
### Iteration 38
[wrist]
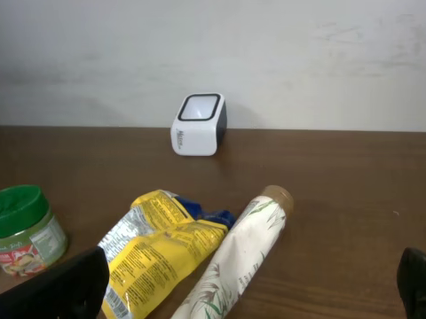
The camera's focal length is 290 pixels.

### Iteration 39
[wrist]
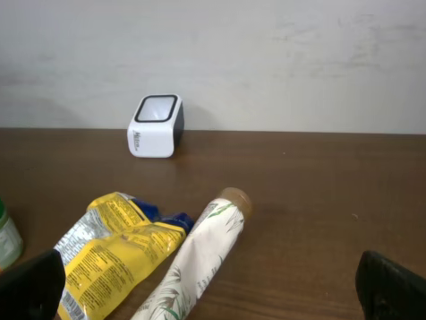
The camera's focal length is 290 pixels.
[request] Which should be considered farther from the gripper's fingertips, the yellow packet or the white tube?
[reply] yellow packet
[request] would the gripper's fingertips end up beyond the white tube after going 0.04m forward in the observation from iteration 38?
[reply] No
